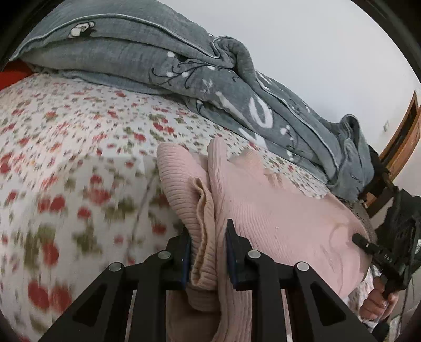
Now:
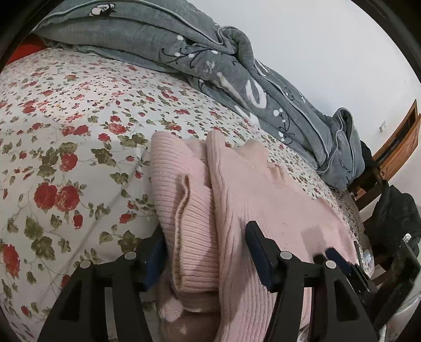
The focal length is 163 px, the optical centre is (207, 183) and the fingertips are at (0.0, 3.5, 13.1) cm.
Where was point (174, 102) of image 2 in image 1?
[169, 135]
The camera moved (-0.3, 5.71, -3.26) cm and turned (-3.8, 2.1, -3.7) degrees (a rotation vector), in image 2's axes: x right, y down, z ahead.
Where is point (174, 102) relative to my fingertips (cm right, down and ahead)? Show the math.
Same point in image 1: (169, 135)
Lens distortion: too large to triangulate
Estimated depth ~ 28.9 cm
Right of the camera ~ -6.6 cm
Down from the camera ~ -16.0 cm
Offset = (right, down, depth) - fingertips = (-6.6, -16.0, 28.9) - (0.0, 3.5, 13.1) = (-6.6, -19.5, 15.8) cm
Between the fingers? no
